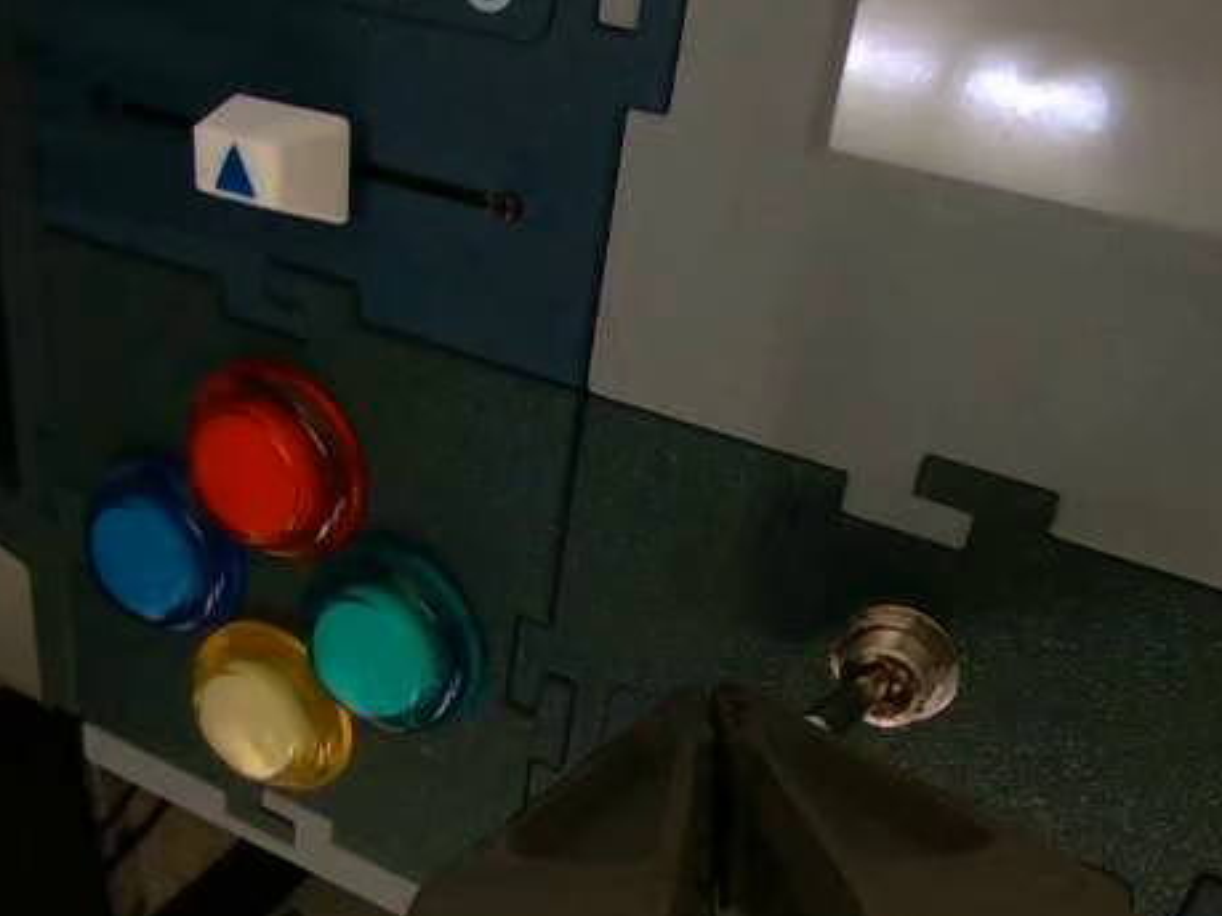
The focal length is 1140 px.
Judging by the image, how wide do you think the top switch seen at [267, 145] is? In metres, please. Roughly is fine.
The top switch seen at [267, 145] is approximately 0.02 m in width.
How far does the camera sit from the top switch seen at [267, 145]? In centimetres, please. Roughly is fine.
From the viewpoint of this photo, the top switch seen at [267, 145] is 14 cm away.
